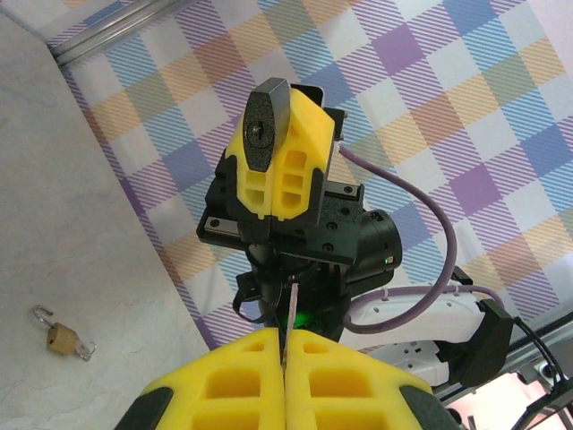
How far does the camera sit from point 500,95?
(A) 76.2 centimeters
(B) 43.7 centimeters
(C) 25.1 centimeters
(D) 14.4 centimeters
(A)
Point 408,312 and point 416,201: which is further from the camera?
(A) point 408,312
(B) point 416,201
(B)
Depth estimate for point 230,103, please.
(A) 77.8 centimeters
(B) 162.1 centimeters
(A)
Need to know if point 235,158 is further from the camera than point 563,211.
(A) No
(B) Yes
(A)
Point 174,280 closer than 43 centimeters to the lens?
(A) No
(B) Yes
(A)
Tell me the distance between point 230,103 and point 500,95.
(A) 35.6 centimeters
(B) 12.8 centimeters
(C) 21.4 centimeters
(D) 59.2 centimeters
(D)
